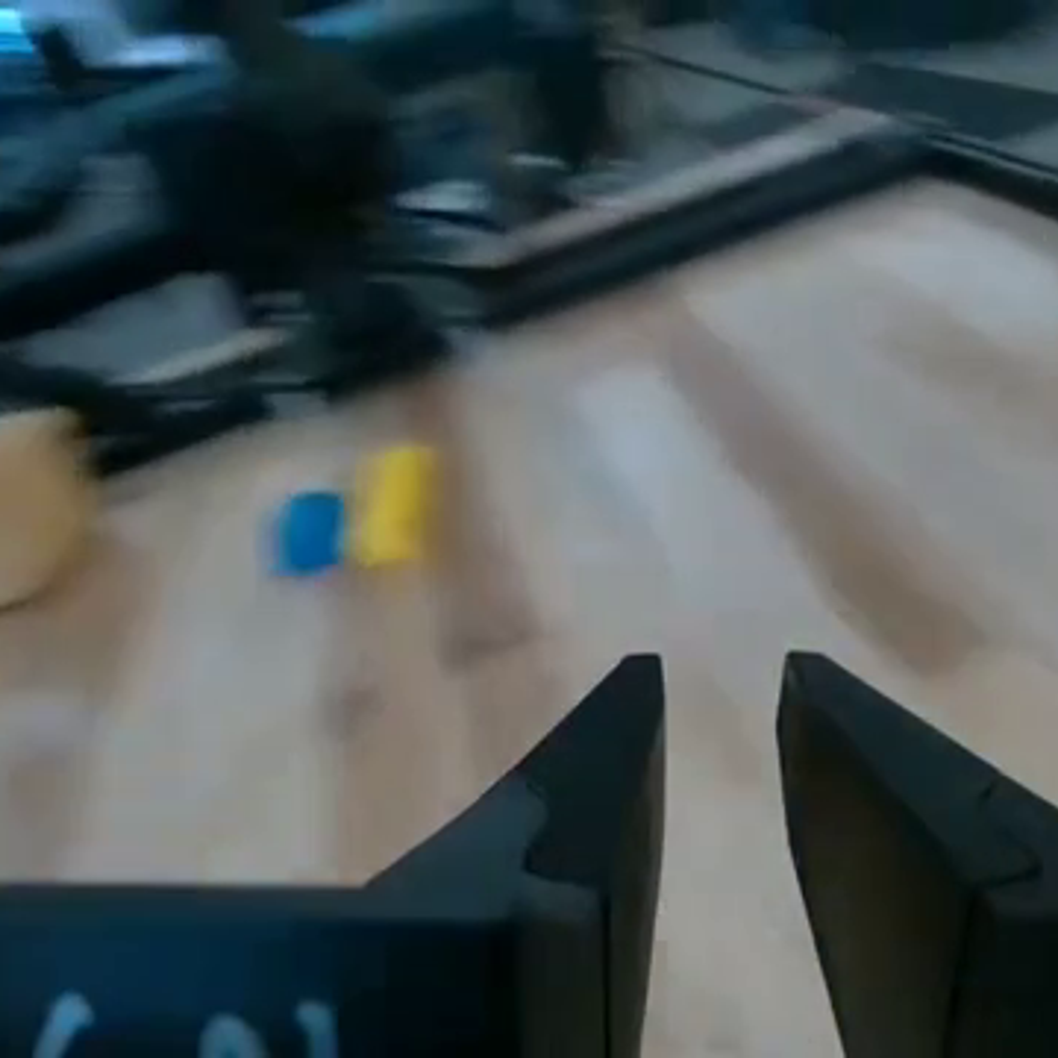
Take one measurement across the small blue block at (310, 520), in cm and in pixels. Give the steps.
True size ≈ 3.7 cm
Edge pixels: (310, 492), (310, 574)
Size in pixels = 574 − 492 = 82 px
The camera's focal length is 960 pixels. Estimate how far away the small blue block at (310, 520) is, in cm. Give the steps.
Depth = focal length × true size / size in pixels = 960 × 3.7 / 82 = 43.3 cm
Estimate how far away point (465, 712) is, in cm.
31.9
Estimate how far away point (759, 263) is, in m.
0.566
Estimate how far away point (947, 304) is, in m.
0.462
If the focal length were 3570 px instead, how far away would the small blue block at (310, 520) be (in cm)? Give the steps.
Depth = focal length × true size / size in pixels = 3570 × 3.7 / 82 = 161.1 cm
